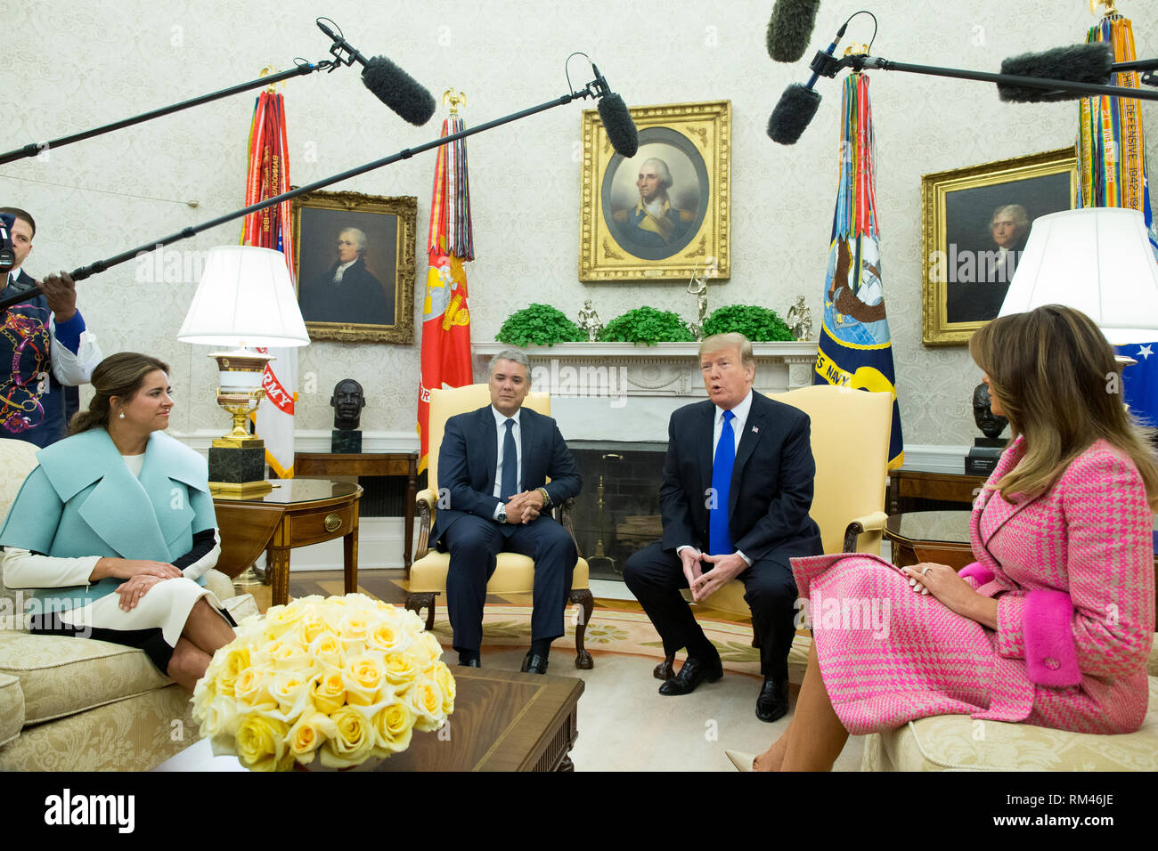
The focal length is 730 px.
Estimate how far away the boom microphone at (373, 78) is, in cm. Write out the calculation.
Edge pixels: (316, 22), (430, 118)
Physical size across the view: about 39.8 cm
Size in pixels = sqrt((430 - 316)^2 + (118 - 22)^2) = 149 px
Distance from the camera = focal length * physical size / size in pixels = 730 * 39.8 / 149 = 195.0 cm
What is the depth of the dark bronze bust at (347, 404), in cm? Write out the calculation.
Edge pixels: (347, 378), (347, 430)
Physical size across the view: about 37.5 cm
Size in pixels = 430 - 378 = 52 px
Distance from the camera = focal length * physical size / size in pixels = 730 * 37.5 / 52 = 526.4 cm
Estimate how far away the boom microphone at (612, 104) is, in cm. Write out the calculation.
Edge pixels: (594, 63), (630, 158)
Physical size across the view: about 30.8 cm
Size in pixels = sqrt((630 - 594)^2 + (158 - 63)^2) = 102 px
Distance from the camera = focal length * physical size / size in pixels = 730 * 30.8 / 102 = 220.4 cm
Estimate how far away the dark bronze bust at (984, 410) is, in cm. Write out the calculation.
Edge pixels: (974, 389), (1000, 435)
Physical size across the view: about 30.2 cm
Size in pixels = sqrt((1000 - 974)^2 + (435 - 389)^2) = 53 px
Distance from the camera = focal length * physical size / size in pixels = 730 * 30.2 / 53 = 416.0 cm
